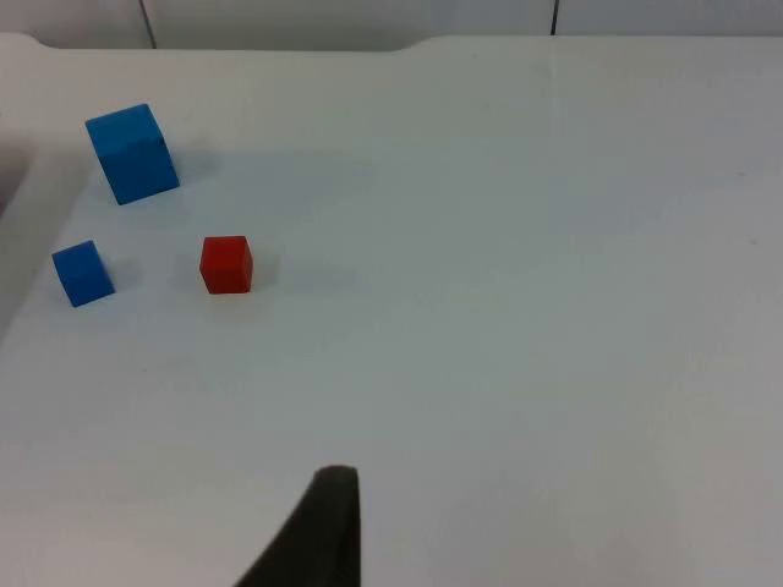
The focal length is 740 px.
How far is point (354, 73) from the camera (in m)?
0.70
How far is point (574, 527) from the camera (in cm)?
40.2
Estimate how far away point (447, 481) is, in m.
0.42
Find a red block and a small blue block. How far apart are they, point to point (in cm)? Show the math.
Red block: at (226, 264), depth ≈ 50.7 cm
Small blue block: at (85, 273), depth ≈ 50.7 cm
Difference in the image plane ≈ 9.5 cm
Depth difference = 50.7 - 50.7 = 0.0 cm
Total distance = sqrt(difference in the image plane^2 + depth difference^2) = sqrt(9.5^2 + 0.0^2) = 9.5 cm
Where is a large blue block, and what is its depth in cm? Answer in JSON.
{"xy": [132, 152], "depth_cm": 56.2}
